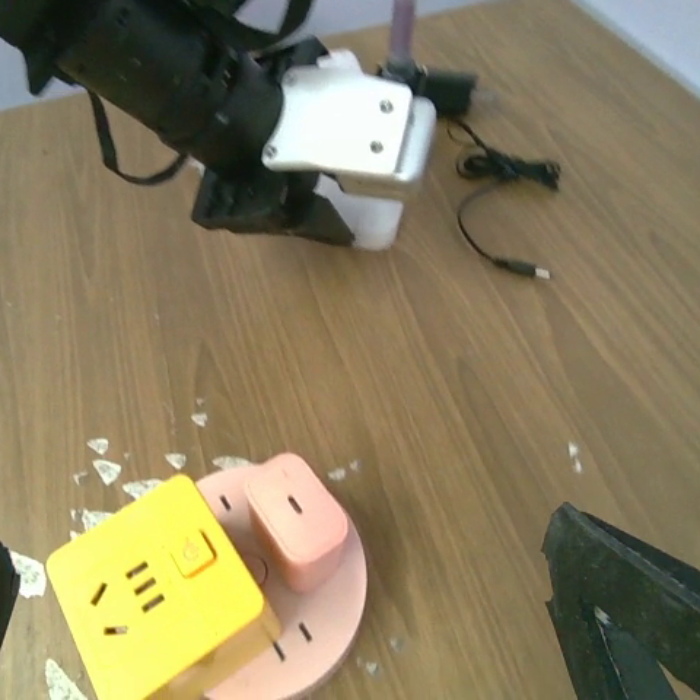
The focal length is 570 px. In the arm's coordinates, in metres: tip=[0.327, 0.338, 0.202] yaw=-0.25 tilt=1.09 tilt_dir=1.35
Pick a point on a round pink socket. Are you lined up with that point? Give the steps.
Round pink socket: pixel (321, 620)
Spot straight below the gripper: (304, 674)
Gap right in the picture ≈ 0.008 m
Gap up in the picture ≈ 0.020 m
Picture right, in the arm's axes = (cos(yaw), sin(yaw)) = (cos(-0.25), sin(-0.25)) = (0.969, -0.247)
Picture up, in the arm's axes = (-sin(yaw), cos(yaw)) = (0.247, 0.969)
Move = gap right · picture right + gap up · picture up = 0.008 · (0.969, -0.247) + 0.020 · (0.247, 0.969) = (0.013, 0.017) m
New position = tip + move = (0.327, 0.338) + (0.013, 0.017) = (0.340, 0.355) m
Length of the move = √(0.013² + 0.017²) = 0.021 m
Lined up (within 0.02 m)? 0.021 ≥ 0.02, so no
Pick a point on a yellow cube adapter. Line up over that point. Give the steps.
Yellow cube adapter: pixel (165, 608)
Spot straight below the gripper: (304, 674)
Gap right in the picture ≈ -0.043 m
Gap up in the picture ≈ 0.013 m
Picture right, in the arm's axes = (cos(yaw), sin(yaw)) = (cos(-0.25), sin(-0.25)) = (0.969, -0.247)
Picture up, in the arm's axes = (-sin(yaw), cos(yaw)) = (0.247, 0.969)
Move = gap right · picture right + gap up · picture up = -0.043 · (0.969, -0.247) + 0.013 · (0.247, 0.969) = (-0.038, 0.023) m
New position = tip + move = (0.327, 0.338) + (-0.038, 0.023) = (0.289, 0.361) m
Length of the move = √((-0.038)² + 0.023²) = 0.044 m
Lined up before moving (within 0.02 m)? 0.044 ≥ 0.02, so no
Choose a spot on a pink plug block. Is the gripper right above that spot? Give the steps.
Pink plug block: pixel (301, 524)
Spot straight below the gripper: (304, 674)
Gap right in the picture ≈ 0.002 m
Gap up in the picture ≈ 0.045 m
Picture right, in the arm's axes = (cos(yaw), sin(yaw)) = (cos(-0.25), sin(-0.25)) = (0.969, -0.247)
Picture up, in the arm's axes = (-sin(yaw), cos(yaw)) = (0.247, 0.969)
Move = gap right · picture right + gap up · picture up = 0.002 · (0.969, -0.247) + 0.045 · (0.247, 0.969) = (0.013, 0.043) m
New position = tip + move = (0.327, 0.338) + (0.013, 0.043) = (0.340, 0.381) m
Length of the move = √(0.013² + 0.043²) = 0.045 m
Lined up (within 0.02 m)? 0.045 ≥ 0.02, so no
